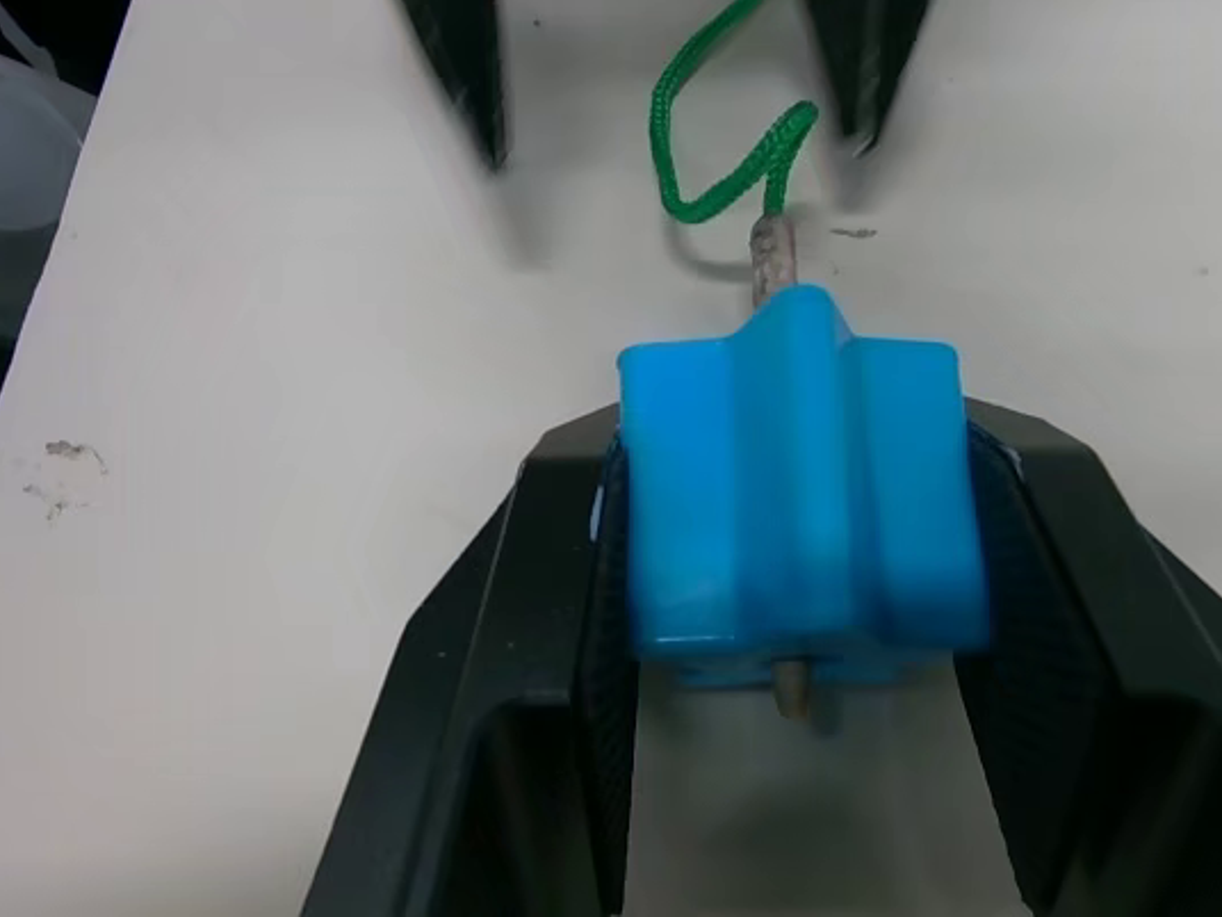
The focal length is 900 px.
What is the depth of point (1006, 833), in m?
0.073
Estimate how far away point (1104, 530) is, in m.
0.066
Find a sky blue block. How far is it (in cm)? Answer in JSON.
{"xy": [794, 484], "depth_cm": 7.0}
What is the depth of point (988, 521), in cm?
7.5
